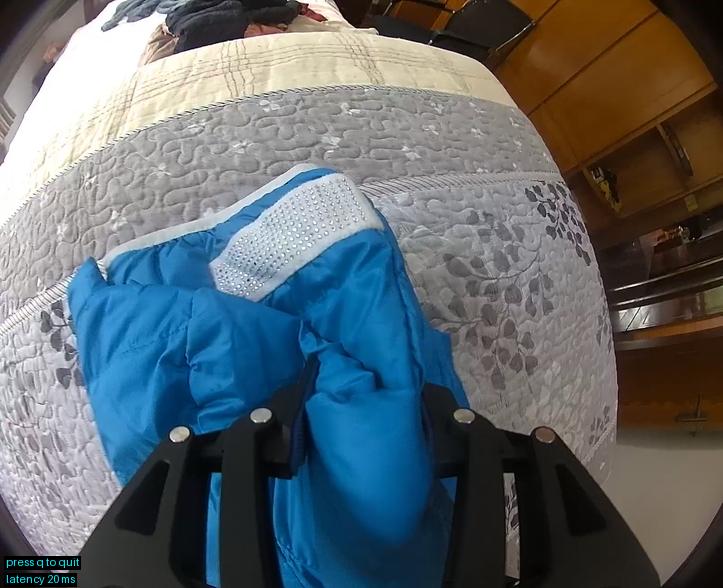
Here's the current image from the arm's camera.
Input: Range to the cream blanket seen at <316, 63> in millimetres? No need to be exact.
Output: 263 mm.
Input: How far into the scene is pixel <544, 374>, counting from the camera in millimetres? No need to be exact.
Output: 279 mm.
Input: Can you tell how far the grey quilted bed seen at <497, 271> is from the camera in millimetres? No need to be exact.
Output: 271 mm.
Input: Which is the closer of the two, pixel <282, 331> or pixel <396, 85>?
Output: Pixel <282, 331>.
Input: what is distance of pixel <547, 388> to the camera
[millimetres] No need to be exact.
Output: 279 mm.
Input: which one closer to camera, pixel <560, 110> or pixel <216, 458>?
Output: Pixel <216, 458>.
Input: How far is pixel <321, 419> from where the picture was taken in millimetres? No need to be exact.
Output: 79 mm.
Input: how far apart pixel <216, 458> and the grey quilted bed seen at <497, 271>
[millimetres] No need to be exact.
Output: 288 mm.
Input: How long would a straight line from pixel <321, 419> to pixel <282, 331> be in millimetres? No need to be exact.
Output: 57 mm.
